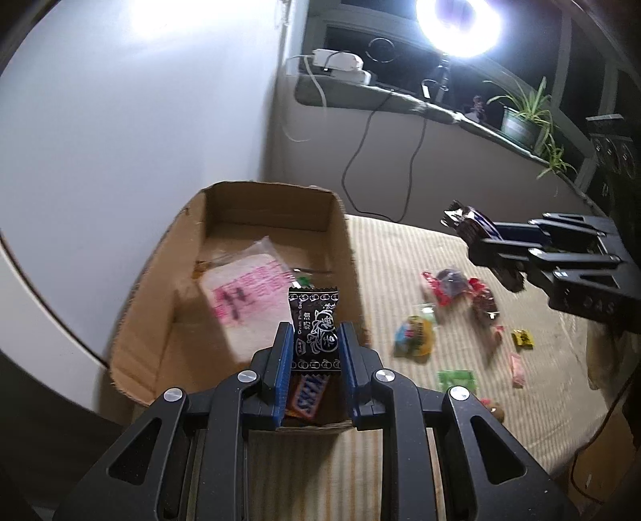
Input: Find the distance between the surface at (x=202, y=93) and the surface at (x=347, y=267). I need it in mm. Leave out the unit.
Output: 246
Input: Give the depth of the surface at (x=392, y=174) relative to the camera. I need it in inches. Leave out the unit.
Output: 23.8
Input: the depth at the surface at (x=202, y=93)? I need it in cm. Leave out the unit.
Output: 20.2
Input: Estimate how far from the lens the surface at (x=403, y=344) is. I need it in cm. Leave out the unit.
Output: 21.6
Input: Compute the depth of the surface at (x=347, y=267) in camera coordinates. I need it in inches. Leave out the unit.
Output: 8.6
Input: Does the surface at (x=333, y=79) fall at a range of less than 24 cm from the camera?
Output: nope
